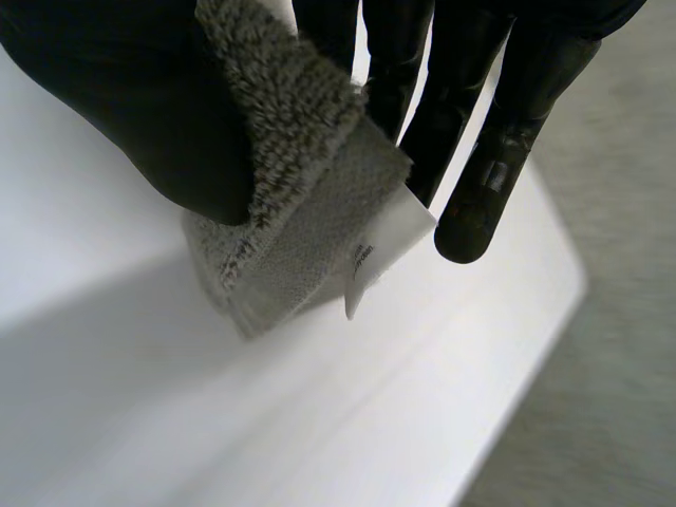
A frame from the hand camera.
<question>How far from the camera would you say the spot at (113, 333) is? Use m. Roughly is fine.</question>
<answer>Approx. 0.24 m</answer>
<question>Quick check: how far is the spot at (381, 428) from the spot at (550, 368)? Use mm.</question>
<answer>Approx. 609 mm</answer>
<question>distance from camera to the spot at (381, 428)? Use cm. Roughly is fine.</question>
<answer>Approx. 34 cm</answer>
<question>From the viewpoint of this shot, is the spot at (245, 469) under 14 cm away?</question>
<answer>No</answer>
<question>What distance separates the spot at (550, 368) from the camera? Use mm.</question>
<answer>Approx. 808 mm</answer>
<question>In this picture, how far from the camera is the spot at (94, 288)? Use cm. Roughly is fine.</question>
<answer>Approx. 25 cm</answer>
